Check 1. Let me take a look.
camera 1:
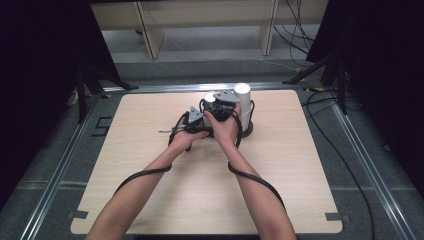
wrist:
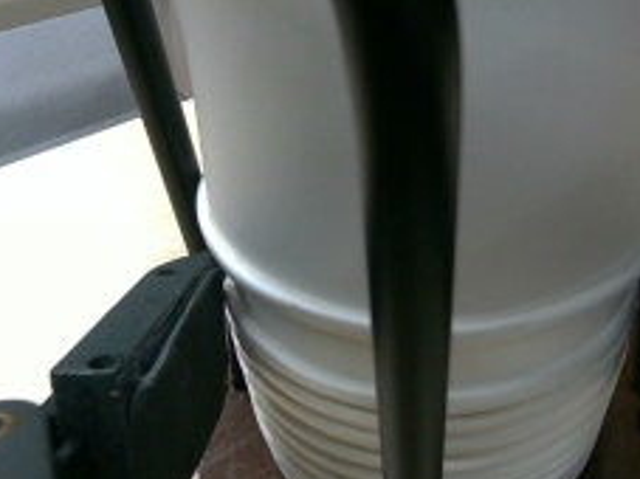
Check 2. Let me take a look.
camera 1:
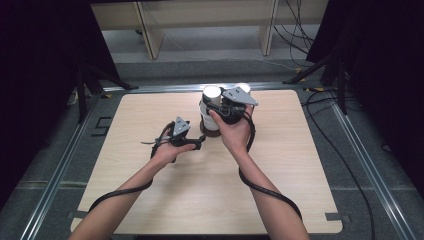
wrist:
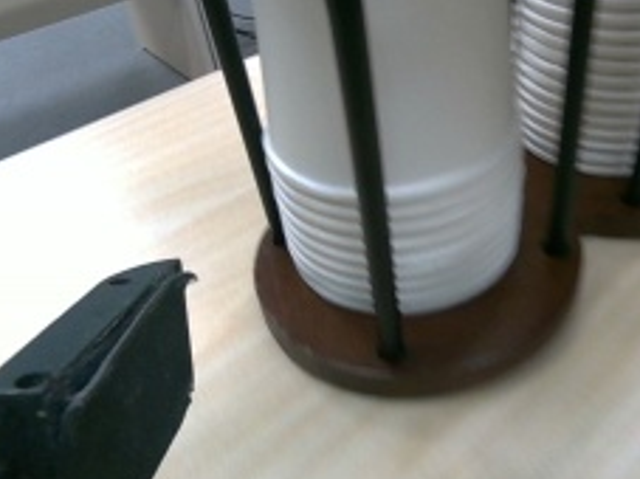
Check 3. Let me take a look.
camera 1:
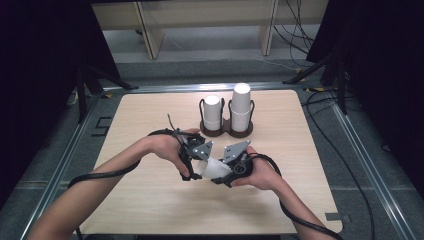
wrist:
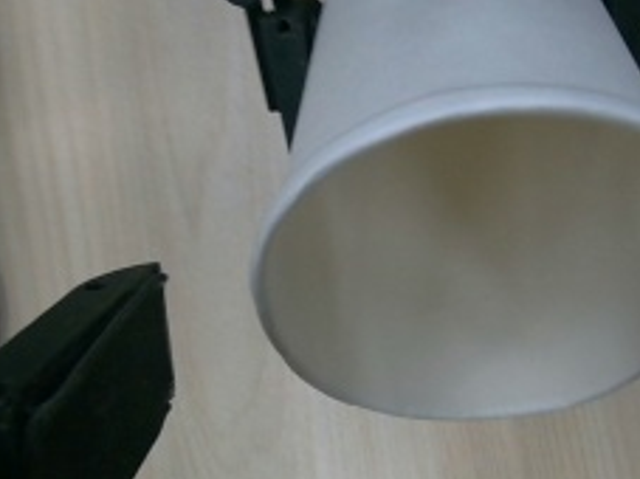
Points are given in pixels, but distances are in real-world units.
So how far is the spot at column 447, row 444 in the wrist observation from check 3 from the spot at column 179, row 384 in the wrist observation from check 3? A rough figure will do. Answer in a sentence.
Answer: distance from the spot at column 447, row 444 in the wrist observation from check 3 to the spot at column 179, row 384 in the wrist observation from check 3 is roughly 0.09 m
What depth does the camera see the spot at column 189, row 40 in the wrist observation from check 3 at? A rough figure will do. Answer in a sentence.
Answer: The camera is separated from the spot at column 189, row 40 in the wrist observation from check 3 by 0.22 m.
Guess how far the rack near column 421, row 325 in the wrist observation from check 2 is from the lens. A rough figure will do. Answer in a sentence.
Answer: Judging by eye, the rack near column 421, row 325 in the wrist observation from check 2 is 0.17 m from the camera.
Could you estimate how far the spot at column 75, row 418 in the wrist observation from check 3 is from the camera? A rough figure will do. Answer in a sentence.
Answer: The spot at column 75, row 418 in the wrist observation from check 3 sits 0.07 m from the camera.
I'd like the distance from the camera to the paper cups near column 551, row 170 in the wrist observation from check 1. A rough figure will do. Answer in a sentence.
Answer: Looking through the camera, the paper cups near column 551, row 170 in the wrist observation from check 1 is about 0.06 m away.
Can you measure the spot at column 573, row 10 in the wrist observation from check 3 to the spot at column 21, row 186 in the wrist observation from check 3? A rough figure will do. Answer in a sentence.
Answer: The segment joining the spot at column 573, row 10 in the wrist observation from check 3 and the spot at column 21, row 186 in the wrist observation from check 3 has a length of 0.21 m.
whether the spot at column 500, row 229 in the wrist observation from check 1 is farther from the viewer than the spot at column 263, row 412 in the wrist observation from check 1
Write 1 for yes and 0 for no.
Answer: 0
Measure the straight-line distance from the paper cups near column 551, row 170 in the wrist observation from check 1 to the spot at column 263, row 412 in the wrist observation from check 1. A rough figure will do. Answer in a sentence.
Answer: The 3D distance between the paper cups near column 551, row 170 in the wrist observation from check 1 and the spot at column 263, row 412 in the wrist observation from check 1 comes to 0.06 m.
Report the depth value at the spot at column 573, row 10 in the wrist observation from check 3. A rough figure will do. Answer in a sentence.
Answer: The estimated depth of the spot at column 573, row 10 in the wrist observation from check 3 from the camera is 0.08 m.
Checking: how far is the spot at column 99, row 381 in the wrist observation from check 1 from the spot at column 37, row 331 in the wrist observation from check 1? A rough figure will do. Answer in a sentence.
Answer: The distance from the spot at column 99, row 381 in the wrist observation from check 1 to the spot at column 37, row 331 in the wrist observation from check 1 is 0.13 m.
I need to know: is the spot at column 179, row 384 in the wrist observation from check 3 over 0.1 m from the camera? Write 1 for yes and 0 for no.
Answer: 1
